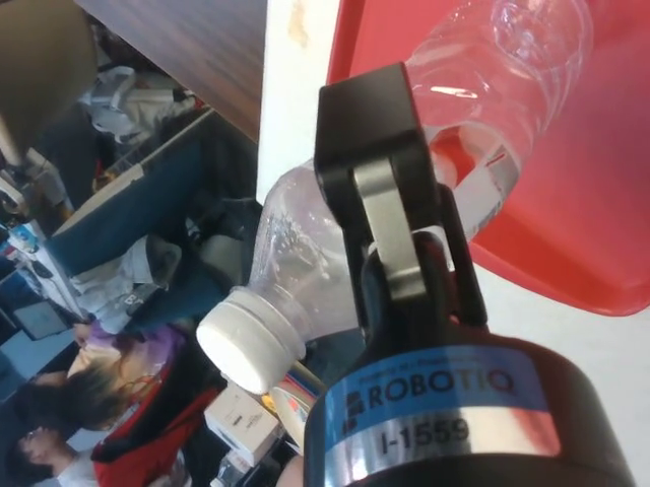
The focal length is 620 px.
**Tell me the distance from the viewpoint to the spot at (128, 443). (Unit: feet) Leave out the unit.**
8.1

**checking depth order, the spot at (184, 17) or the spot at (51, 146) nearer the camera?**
spot at (184, 17)

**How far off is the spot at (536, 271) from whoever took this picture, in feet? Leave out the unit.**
1.4

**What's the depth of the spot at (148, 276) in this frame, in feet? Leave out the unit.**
6.3

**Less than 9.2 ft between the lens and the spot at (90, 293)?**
Yes

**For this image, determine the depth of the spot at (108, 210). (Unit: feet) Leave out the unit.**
6.6

